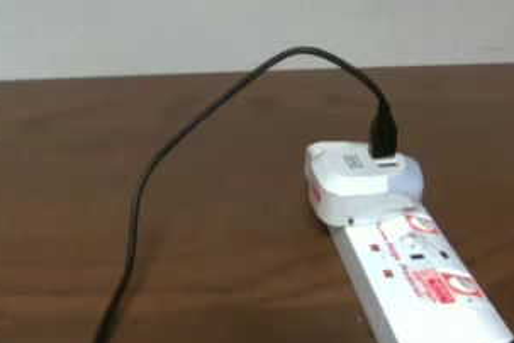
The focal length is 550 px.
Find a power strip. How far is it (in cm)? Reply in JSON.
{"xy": [441, 331], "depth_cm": 27.8}
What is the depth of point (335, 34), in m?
0.62
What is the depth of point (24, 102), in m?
0.56
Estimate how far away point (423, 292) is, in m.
0.30
